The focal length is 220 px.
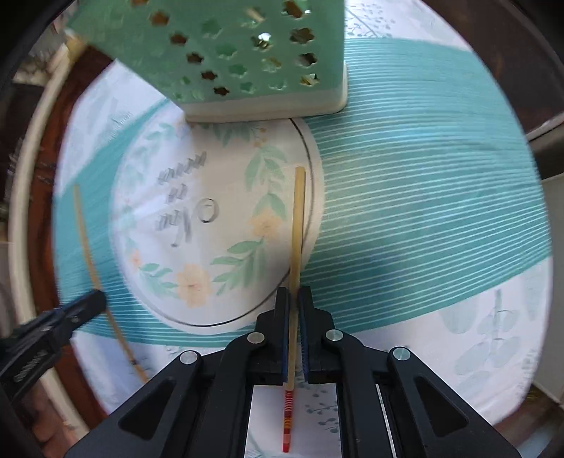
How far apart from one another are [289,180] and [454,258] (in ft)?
0.391

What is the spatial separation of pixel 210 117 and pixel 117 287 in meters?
0.174

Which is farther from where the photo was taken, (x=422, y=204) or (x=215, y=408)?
(x=422, y=204)

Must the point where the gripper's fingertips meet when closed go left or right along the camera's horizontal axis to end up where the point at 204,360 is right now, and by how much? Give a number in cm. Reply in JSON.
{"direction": "left", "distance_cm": 3.2}

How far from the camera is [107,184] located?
164 millimetres

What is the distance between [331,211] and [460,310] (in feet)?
0.383

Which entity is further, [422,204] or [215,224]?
[215,224]

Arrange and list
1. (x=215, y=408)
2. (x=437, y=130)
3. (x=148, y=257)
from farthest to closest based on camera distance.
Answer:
(x=148, y=257), (x=437, y=130), (x=215, y=408)

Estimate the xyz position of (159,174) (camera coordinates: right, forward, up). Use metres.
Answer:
(-0.105, 0.147, 0.055)

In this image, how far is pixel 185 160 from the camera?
0.466 ft

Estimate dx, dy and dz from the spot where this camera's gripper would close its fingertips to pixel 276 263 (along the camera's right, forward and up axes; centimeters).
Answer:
(-0.9, 0.3, 2.4)

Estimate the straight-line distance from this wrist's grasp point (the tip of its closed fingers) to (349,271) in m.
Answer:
0.040

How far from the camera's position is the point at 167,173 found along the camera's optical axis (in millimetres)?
145

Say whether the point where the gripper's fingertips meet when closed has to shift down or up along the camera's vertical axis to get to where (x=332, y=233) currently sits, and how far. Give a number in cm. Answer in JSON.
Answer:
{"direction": "up", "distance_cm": 4.2}

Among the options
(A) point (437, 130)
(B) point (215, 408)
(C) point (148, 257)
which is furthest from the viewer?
(C) point (148, 257)

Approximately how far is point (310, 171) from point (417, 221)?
0.073 meters

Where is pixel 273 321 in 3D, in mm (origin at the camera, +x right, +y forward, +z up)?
(-7, 93, -35)

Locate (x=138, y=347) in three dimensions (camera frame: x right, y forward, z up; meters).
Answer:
(-0.148, 0.157, -0.103)

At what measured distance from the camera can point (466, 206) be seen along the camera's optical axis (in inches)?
4.29

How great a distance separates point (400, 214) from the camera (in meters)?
0.118

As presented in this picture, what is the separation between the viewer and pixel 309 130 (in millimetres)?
126

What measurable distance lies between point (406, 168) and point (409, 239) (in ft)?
0.145

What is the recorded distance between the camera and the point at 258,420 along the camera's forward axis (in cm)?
13.8

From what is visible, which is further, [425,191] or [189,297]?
[189,297]

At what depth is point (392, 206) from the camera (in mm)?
119

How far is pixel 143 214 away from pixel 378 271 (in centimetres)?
18.0

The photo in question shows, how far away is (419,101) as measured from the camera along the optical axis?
111 mm
